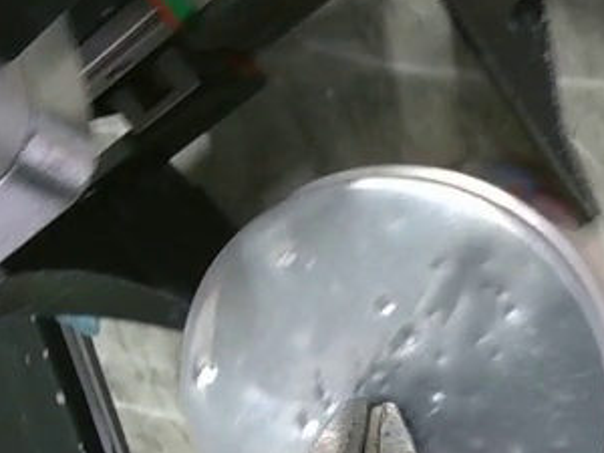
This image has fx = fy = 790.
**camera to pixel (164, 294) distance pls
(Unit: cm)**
19.5 cm

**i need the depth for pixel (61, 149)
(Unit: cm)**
9.5 cm

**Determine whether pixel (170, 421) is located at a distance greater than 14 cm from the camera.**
yes

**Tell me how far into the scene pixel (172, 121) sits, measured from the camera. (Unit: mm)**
201 mm

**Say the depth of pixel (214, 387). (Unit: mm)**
155 mm

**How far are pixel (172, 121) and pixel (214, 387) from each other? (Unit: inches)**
2.9 in

